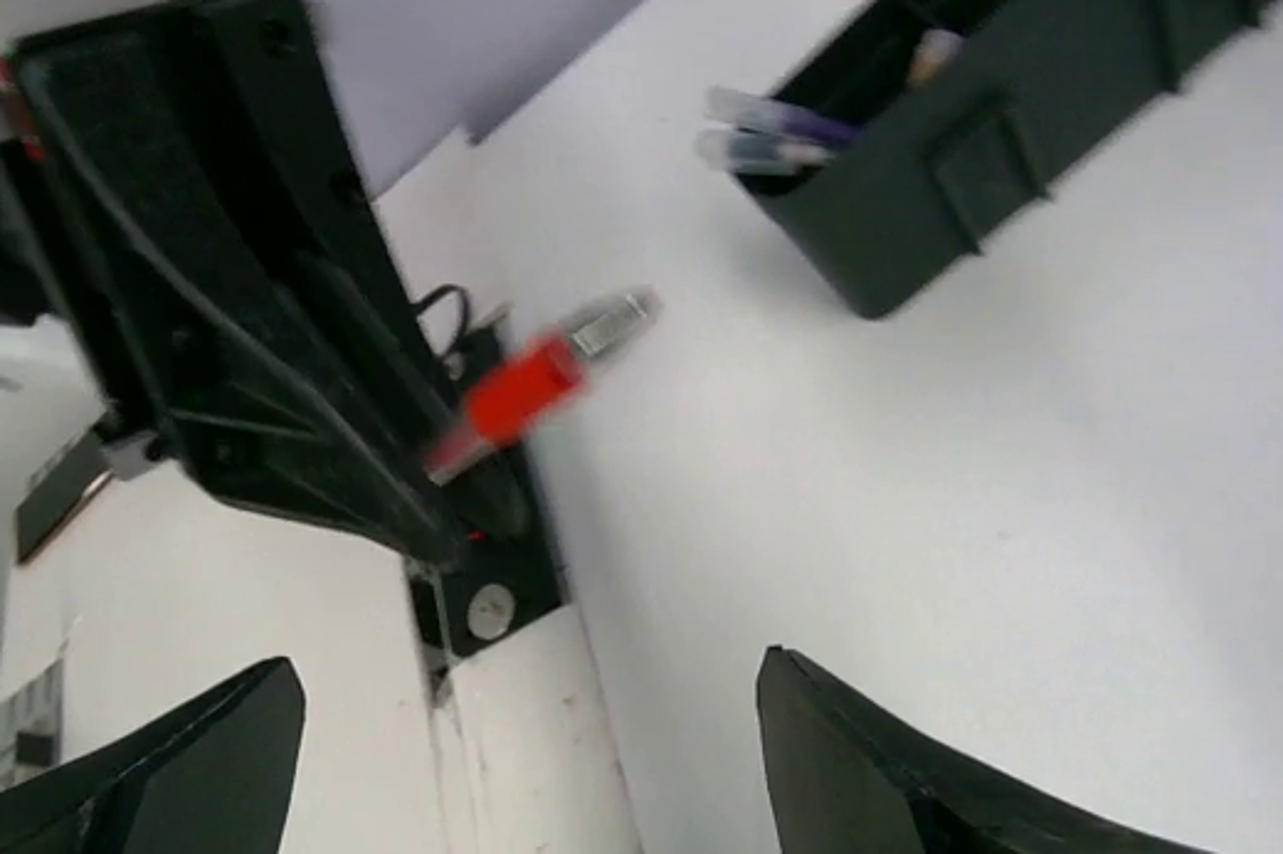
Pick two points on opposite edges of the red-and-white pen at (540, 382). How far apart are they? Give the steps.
True size ≈ 1.1 cm
Opposite edges: (518, 353), (557, 404)
Size in the image = √((557 − 518)² + (404 − 353)²) = 64 px
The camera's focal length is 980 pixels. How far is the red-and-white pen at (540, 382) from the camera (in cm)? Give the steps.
Depth = focal length × true size ÷ size in the image = 980 × 1.1 ÷ 64 = 16.8 cm
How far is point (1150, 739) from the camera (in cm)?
32.0
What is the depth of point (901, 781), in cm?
9.2
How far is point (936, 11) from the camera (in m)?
0.372
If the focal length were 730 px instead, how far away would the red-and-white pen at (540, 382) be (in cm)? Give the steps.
Depth = focal length × true size ÷ size in the image = 730 × 1.1 ÷ 64 = 12.5 cm
